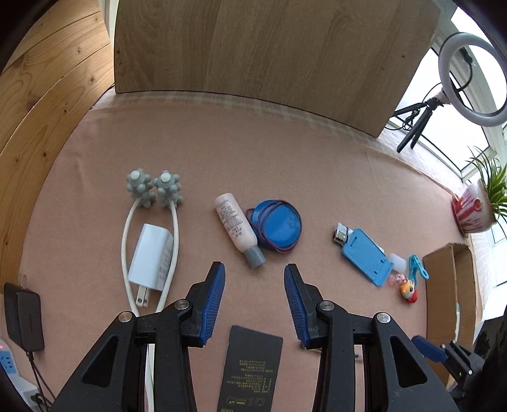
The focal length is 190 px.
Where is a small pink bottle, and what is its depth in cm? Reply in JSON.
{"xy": [236, 228], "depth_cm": 17.1}
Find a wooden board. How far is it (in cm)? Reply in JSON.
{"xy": [269, 57], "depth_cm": 23.6}
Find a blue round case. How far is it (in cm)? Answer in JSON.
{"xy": [279, 226], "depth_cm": 18.3}
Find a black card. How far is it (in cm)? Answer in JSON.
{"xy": [250, 369], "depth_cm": 13.4}
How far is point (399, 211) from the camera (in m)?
0.268
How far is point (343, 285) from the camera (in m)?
0.190
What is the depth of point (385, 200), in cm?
26.9
